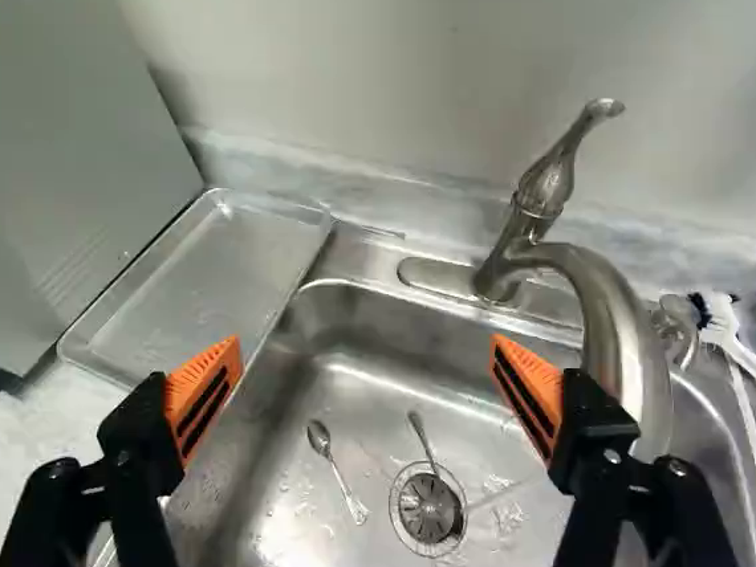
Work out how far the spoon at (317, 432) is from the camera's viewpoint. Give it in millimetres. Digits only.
511
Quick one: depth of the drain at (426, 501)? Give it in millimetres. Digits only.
468
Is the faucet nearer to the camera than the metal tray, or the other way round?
faucet
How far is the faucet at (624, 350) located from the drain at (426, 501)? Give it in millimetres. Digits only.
425
